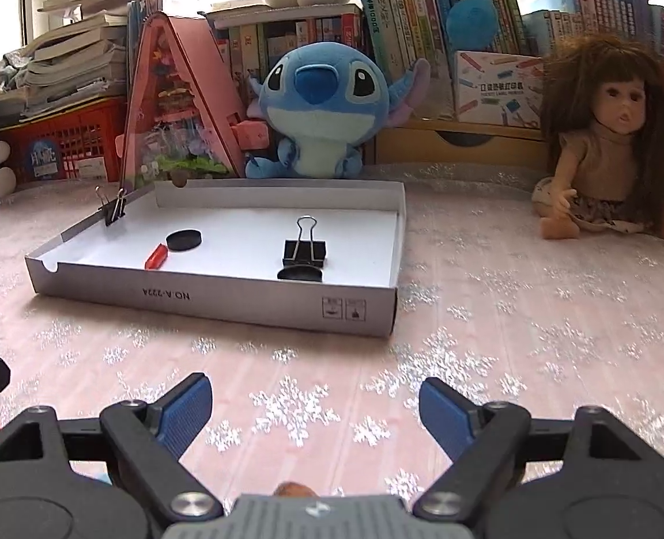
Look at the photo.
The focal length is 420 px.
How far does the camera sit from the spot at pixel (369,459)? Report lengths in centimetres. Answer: 18.2 cm from the camera.
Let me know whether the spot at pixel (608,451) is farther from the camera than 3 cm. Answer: Yes.
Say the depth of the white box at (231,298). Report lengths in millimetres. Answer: The depth is 266 mm.
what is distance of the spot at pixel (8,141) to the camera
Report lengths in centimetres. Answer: Somewhere near 59.1 cm.
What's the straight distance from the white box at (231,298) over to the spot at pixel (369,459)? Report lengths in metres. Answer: ~0.135 m
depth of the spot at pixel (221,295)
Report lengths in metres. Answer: About 0.267 m from the camera.
